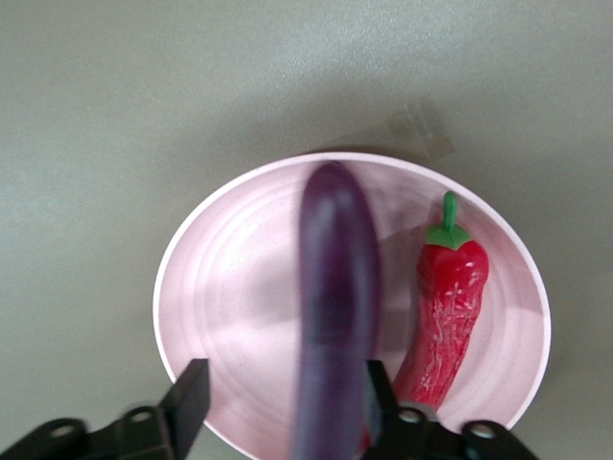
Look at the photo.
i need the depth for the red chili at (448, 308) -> roughly 17.9 centimetres
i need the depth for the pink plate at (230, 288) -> roughly 20.9 centimetres
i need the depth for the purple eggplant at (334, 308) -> roughly 18.4 centimetres
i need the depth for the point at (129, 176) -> roughly 20.2 centimetres
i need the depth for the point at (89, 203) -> roughly 21.1 centimetres
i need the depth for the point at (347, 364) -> roughly 19.1 centimetres
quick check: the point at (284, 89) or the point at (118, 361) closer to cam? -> the point at (284, 89)
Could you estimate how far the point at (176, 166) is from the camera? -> roughly 19.7 centimetres
